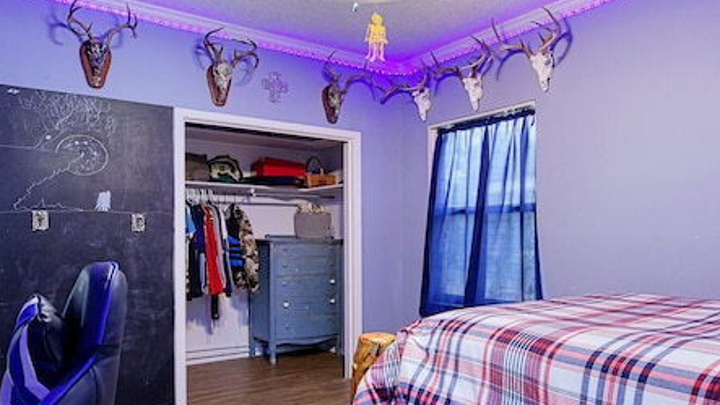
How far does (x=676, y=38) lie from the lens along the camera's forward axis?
109 inches

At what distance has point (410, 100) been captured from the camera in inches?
168

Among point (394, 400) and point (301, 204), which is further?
point (301, 204)

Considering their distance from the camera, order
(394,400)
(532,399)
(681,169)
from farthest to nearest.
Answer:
(681,169) > (394,400) > (532,399)

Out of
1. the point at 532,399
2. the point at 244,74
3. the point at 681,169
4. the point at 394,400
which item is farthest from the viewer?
the point at 244,74

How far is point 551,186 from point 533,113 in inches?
19.3

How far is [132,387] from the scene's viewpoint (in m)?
3.05

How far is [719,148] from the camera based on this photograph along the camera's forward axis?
2587mm

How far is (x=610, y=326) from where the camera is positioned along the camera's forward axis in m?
1.63

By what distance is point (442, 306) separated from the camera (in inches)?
152

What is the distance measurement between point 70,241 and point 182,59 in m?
1.29

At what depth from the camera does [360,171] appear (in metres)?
4.12

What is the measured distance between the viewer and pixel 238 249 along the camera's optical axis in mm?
4539

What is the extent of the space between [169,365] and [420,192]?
216cm

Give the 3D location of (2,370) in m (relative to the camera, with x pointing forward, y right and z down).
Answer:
(2.68, -1.85, 0.86)

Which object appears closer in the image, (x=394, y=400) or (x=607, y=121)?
(x=394, y=400)

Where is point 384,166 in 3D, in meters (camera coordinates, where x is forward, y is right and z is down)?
(4.27, 0.19, -0.28)

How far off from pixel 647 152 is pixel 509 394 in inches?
74.5

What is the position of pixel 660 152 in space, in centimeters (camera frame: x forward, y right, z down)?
(279, 152, -25)

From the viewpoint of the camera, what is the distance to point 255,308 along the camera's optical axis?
4786mm

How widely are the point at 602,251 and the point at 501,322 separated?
5.30 feet

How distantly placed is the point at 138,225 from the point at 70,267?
0.43 meters

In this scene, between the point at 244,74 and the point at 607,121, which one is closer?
the point at 607,121
